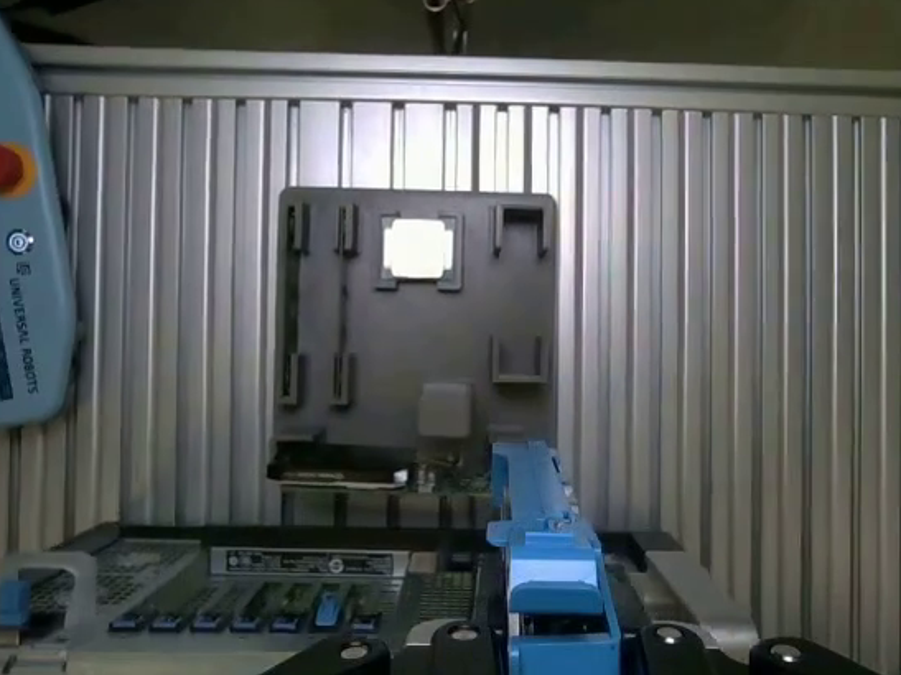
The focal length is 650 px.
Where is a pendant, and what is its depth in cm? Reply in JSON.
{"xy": [5, 256], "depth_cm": 43.9}
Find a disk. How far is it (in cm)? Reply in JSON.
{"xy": [541, 545], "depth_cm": 11.6}
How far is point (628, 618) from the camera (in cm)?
10.9
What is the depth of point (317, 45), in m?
1.332
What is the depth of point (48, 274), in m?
0.441
